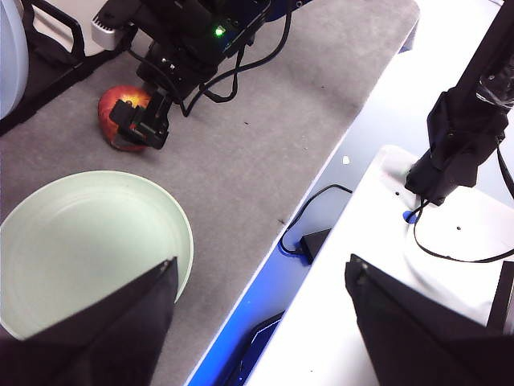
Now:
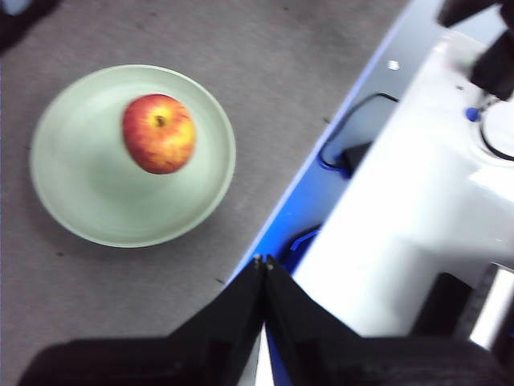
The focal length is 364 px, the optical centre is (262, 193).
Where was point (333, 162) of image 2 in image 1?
[293, 248]
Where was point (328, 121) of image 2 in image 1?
[282, 222]
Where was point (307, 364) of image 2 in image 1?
on the gripper
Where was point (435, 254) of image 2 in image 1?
hidden
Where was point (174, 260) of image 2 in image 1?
hidden
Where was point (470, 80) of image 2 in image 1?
[405, 187]
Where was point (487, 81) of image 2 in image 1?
[419, 190]
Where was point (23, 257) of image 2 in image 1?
out of view
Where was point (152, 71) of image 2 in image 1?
[119, 176]
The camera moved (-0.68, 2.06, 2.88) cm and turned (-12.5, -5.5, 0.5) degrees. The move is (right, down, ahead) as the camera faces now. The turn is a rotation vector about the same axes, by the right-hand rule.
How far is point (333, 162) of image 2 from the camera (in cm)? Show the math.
Match in image 1: (293, 248)
Lens distortion: small
With the camera's turn undone = (293, 248) rotated by (12.5, 5.5, -0.5) degrees = (328, 168)
Disparity in y = 168 - 162 = 6 px, too small to triangulate
Depth by eye ≈ 123.1 cm
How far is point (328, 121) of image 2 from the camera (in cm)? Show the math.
Match in image 1: (282, 222)
Lens distortion: small
With the camera's turn undone = (282, 222) rotated by (12.5, 5.5, -0.5) degrees = (318, 142)
Disparity in y = 142 - 121 = 21 px
Pixels from centre = 142 - 193 = -51 px
Depth = (focal length · move down - pixels from centre · move ahead) / disparity = (364 · 2.06 - (-51) · 2.88) / 21 = (749.84 - (-146.88)) / 21 = 896.72 / 21 = 42.7 cm
